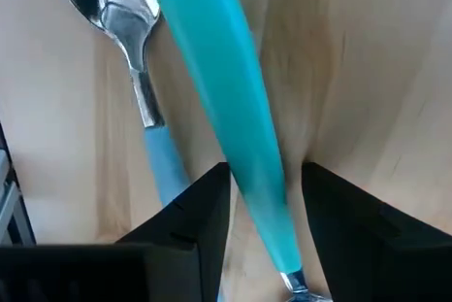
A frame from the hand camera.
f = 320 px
hey which is nearer the gripper tips, the teal-handled utensil at x=226, y=88 or the silver spoon at x=115, y=6? teal-handled utensil
